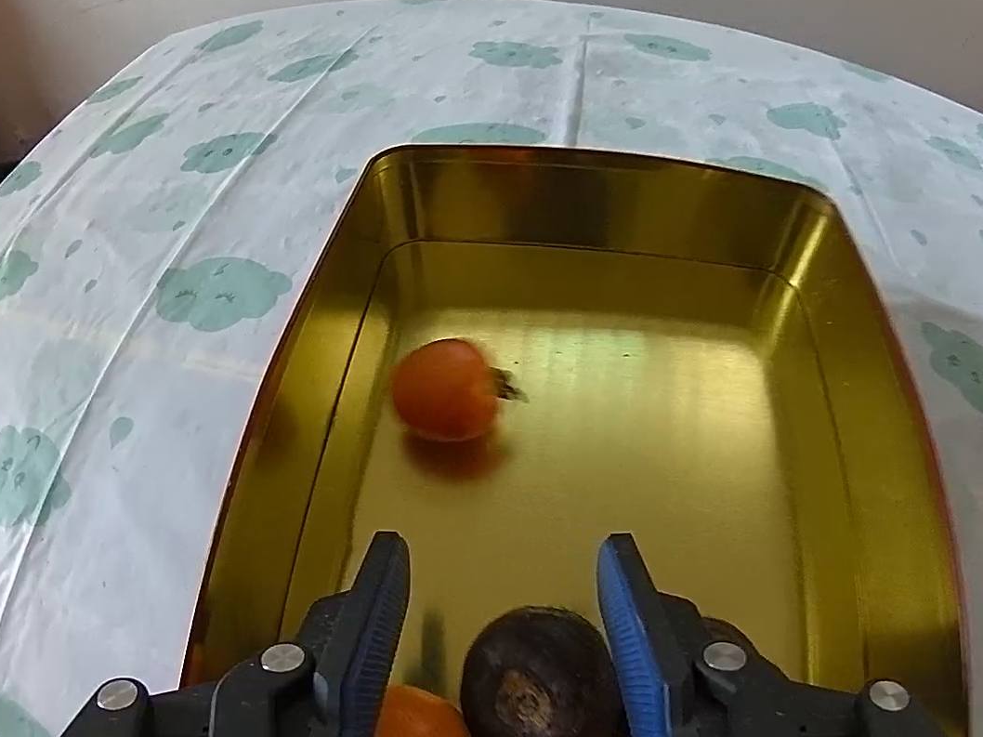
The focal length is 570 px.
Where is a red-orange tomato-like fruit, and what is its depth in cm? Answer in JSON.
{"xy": [444, 388], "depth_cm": 16.6}
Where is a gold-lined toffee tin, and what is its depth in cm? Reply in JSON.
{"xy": [341, 255], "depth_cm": 16.7}
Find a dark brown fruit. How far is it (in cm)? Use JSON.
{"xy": [540, 690], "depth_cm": 11.1}
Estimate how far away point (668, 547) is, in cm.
15.7
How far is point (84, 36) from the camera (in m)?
0.909
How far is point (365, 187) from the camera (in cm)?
17.8
